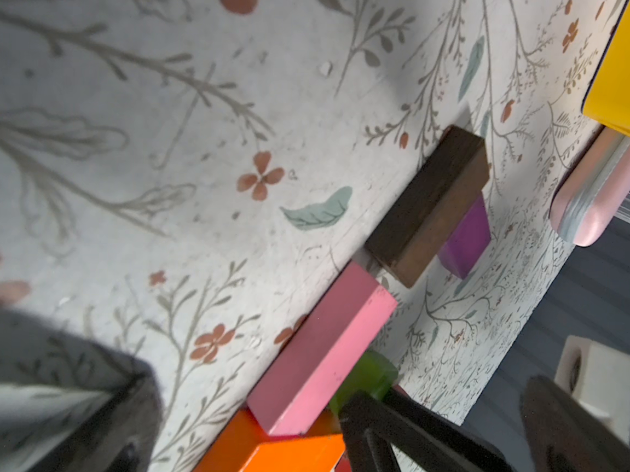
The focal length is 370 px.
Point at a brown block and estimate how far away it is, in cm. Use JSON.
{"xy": [418, 223], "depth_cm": 13.8}
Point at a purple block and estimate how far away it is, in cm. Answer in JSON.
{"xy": [470, 239], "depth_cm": 18.4}
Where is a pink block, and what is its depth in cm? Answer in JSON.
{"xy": [295, 389], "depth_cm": 12.7}
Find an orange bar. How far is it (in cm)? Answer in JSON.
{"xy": [254, 467], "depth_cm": 12.6}
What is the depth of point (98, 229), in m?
0.070
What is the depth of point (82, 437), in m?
0.072
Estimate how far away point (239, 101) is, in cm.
7.9
